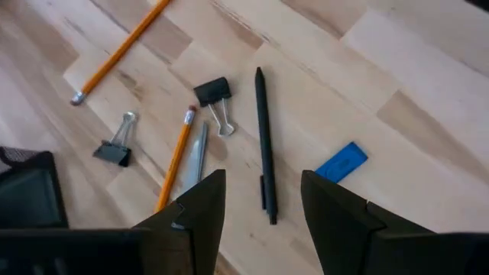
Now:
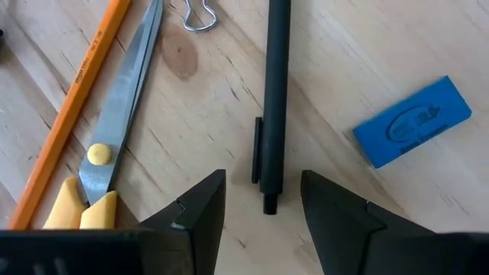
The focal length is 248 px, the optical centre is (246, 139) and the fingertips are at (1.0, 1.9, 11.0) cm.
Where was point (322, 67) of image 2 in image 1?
[289, 146]
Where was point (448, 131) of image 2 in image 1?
[358, 169]
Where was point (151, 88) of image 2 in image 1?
[205, 167]
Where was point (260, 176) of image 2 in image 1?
[266, 204]
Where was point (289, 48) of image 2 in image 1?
[272, 138]
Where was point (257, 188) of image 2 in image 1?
[266, 211]
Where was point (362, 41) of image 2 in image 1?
[308, 130]
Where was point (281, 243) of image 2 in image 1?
[282, 240]
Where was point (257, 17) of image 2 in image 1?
[254, 125]
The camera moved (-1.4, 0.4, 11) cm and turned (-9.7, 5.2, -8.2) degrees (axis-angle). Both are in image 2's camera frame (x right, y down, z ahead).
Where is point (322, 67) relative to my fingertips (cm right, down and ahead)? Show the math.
Match in image 1: (289, 146)
Lens distortion: small
Without the rotation = (289, 146) rotated by (9.7, -5.2, 8.2) degrees = (268, 109)
Parallax in x = 268 - 322 = -54 px
Pixels from centre = 268 - 246 = 22 px
Depth = (focal length * move right - pixels from centre * move ahead) / parallax = (248 * (-1.4) - 22 * 11) / (-54) = (-347.2 - 242) / (-54) = -589.2 / (-54) = 10.9 cm
Right of the camera = (x - centre x) * depth / focal length = (322 - 246) * 10.9 / 248 = 3.3 cm
Down from the camera = (y - centre y) * depth / focal length = (67 - 139) * 10.9 / 248 = -3.2 cm
From the fingertips = (right, down, depth) - fingertips = (3.3, -3.2, 10.9) - (1.0, 1.9, 11.0) = (2.3, -5.1, -0.1) cm
Between the fingers? no
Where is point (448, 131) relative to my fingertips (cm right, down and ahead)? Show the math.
Match in image 1: (358, 169)
Lens distortion: small
Without the rotation = (358, 169) rotated by (9.7, -5.2, 8.2) degrees = (329, 140)
Parallax in x = 329 - 448 = -119 px
Pixels from centre = 329 - 246 = 83 px
Depth = (focal length * move right - pixels from centre * move ahead) / parallax = (248 * (-1.4) - 83 * 11) / (-119) = (-347.2 - 913) / (-119) = -1260.2 / (-119) = 10.6 cm
Right of the camera ~ 8.8 cm
Down from the camera ~ -0.4 cm
From the fingertips = (right, down, depth) - fingertips = (8.8, -0.4, 10.6) - (1.0, 1.9, 11.0) = (7.8, -2.3, -0.4) cm
Between the fingers? no
